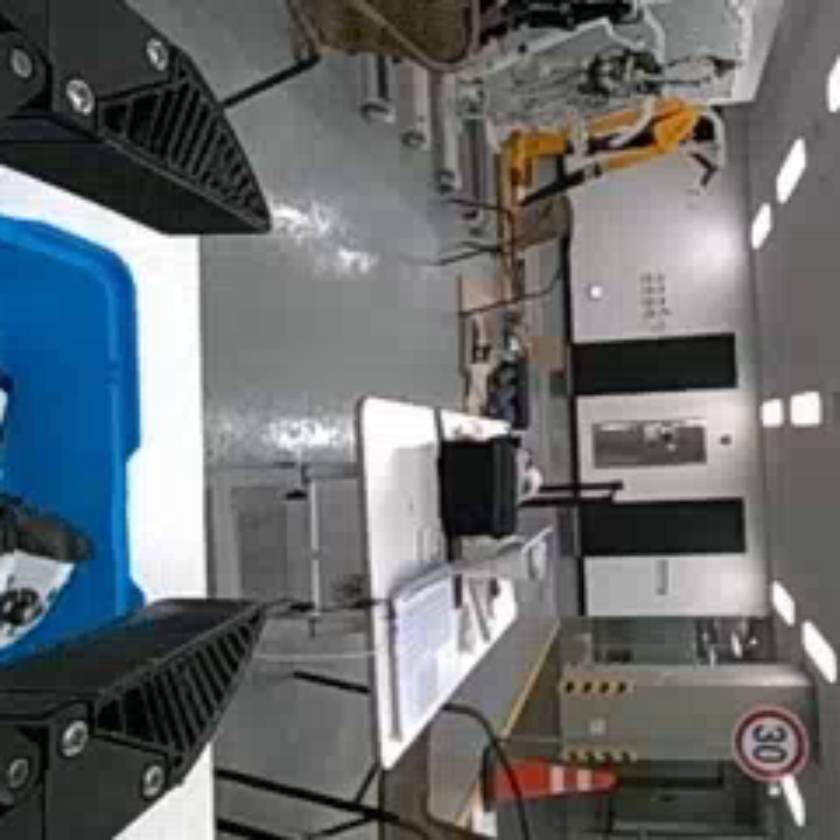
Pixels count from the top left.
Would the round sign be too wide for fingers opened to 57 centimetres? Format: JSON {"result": false}
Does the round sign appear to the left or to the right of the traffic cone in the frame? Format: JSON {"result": "right"}
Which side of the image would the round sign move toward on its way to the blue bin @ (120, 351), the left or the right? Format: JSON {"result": "left"}
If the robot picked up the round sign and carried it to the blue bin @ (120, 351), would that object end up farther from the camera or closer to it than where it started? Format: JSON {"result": "closer"}
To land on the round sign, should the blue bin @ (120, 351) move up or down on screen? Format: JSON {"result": "down"}
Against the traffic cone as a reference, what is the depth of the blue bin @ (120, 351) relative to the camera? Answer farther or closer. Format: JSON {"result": "closer"}
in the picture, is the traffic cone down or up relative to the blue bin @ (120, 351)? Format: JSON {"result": "down"}
